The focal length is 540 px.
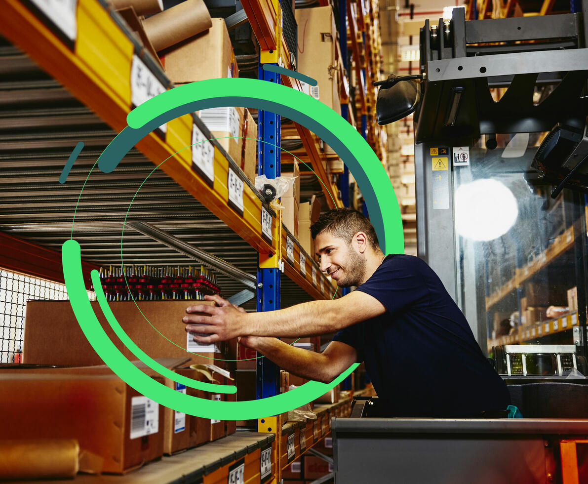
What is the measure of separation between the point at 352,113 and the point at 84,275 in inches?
148

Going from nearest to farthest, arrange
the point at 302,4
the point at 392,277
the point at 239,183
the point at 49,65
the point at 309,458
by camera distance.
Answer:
the point at 49,65 → the point at 239,183 → the point at 392,277 → the point at 302,4 → the point at 309,458

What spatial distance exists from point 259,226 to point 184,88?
95 cm

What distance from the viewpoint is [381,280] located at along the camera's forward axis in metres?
2.29

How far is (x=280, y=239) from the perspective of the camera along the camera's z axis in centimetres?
274

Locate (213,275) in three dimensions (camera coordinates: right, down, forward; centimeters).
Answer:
(-49, 20, 329)

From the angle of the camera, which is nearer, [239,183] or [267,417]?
[239,183]

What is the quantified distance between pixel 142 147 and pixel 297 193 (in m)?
2.52

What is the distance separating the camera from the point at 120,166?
1578 mm

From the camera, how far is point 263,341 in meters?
2.32

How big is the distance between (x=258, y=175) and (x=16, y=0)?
2.11m

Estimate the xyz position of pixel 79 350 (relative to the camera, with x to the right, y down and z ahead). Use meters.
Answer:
(-0.80, 0.40, 2.03)

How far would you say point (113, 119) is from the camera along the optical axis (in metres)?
1.15

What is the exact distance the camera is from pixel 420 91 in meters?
2.96

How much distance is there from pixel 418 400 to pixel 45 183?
5.60 ft

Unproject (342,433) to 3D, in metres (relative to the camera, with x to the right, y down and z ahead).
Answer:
(0.15, 0.58, 1.64)

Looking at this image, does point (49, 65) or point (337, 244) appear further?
point (337, 244)

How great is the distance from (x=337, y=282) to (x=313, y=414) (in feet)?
4.11

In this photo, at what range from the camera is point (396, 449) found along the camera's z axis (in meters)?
1.62

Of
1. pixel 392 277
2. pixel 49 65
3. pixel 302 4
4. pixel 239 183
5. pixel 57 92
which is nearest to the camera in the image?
pixel 49 65

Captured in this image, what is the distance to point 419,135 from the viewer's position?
3.20 metres

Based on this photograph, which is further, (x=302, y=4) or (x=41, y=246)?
(x=302, y=4)

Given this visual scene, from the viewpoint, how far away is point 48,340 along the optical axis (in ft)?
6.73
